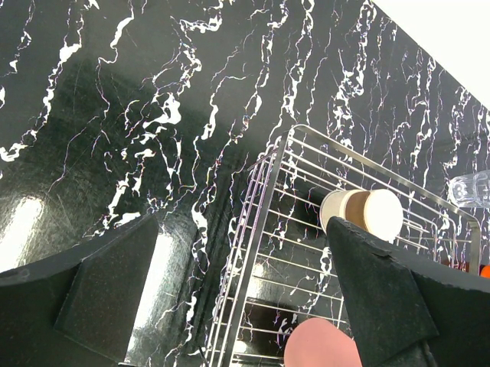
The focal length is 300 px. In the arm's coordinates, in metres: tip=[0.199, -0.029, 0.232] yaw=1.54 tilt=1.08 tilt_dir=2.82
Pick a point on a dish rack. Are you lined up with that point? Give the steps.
Dish rack: pixel (279, 282)
Where the gripper would land if lowered vertically: (153, 225)
Error right in the image ~ 0.180 m
Error up in the image ~ -0.079 m
Image right, in the arm's axes = (cos(yaw), sin(yaw)) = (cos(1.54), sin(1.54)) = (0.031, 1.000)
Image up, in the arm's axes = (-sin(yaw), cos(yaw)) = (-1.000, 0.031)
Move = error right * image right + error up * image up = 0.180 * (0.031, 1.000) + (-0.079) * (-1.000, 0.031) = (0.085, 0.178) m
Goal = tip + move = (0.199, -0.029) + (0.085, 0.178) = (0.284, 0.149) m
Distance to move = sqrt(0.085**2 + 0.178**2) = 0.197 m
Lined up (within 0.02 m)? 0.197 >= 0.02, so no
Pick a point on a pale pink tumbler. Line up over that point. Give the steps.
Pale pink tumbler: pixel (317, 344)
Where the gripper would land if lowered vertically: (153, 225)
Error right in the image ~ 0.175 m
Error up in the image ~ -0.135 m
Image right, in the arm's axes = (cos(yaw), sin(yaw)) = (cos(1.54), sin(1.54)) = (0.031, 1.000)
Image up, in the arm's axes = (-sin(yaw), cos(yaw)) = (-1.000, 0.031)
Move = error right * image right + error up * image up = 0.175 * (0.031, 1.000) + (-0.135) * (-1.000, 0.031) = (0.140, 0.171) m
Goal = tip + move = (0.199, -0.029) + (0.140, 0.171) = (0.339, 0.142) m
Distance to move = sqrt(0.140**2 + 0.171**2) = 0.221 m
Lined up already (within 0.02 m)? 0.221 >= 0.02, so no
